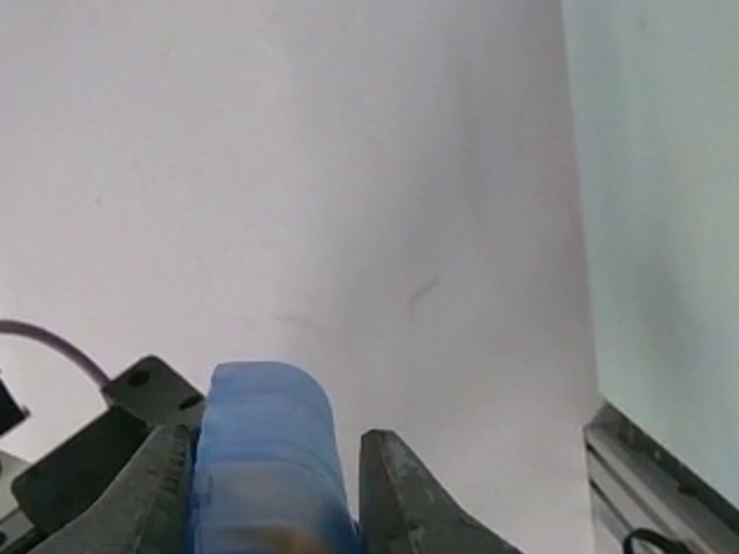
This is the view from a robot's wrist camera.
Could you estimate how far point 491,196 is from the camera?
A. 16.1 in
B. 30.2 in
B. 30.2 in
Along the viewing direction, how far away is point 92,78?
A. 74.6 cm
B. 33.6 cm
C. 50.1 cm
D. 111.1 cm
A. 74.6 cm
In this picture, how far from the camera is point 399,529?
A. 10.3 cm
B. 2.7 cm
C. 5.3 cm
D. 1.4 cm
A. 10.3 cm
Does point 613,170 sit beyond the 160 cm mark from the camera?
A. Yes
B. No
B. No
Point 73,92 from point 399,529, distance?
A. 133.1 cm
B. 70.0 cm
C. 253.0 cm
B. 70.0 cm
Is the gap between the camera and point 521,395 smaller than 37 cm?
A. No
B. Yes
A. No
